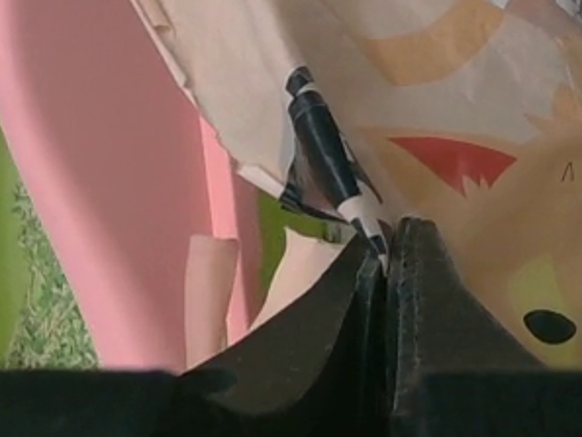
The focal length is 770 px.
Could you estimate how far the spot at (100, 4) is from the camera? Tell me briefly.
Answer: Close to 266 millimetres.
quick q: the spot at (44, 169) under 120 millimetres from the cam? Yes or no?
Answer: no
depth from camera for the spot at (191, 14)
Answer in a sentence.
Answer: The depth is 172 millimetres.
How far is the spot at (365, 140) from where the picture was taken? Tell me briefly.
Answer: About 153 millimetres.
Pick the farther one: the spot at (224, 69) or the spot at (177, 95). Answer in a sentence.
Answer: I'd go with the spot at (177, 95).
